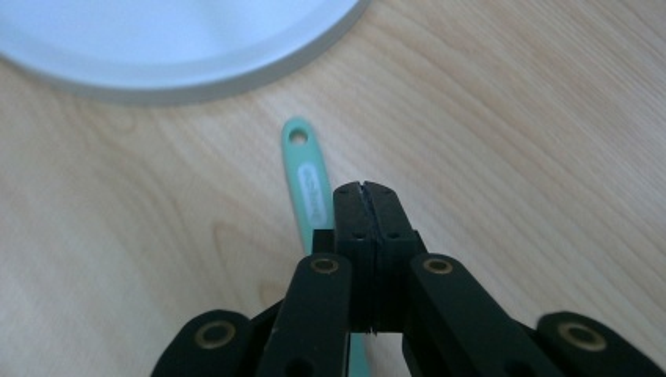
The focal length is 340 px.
* **closest between the teal utensil handle and the spot at pixel (432, 314):** The spot at pixel (432, 314)
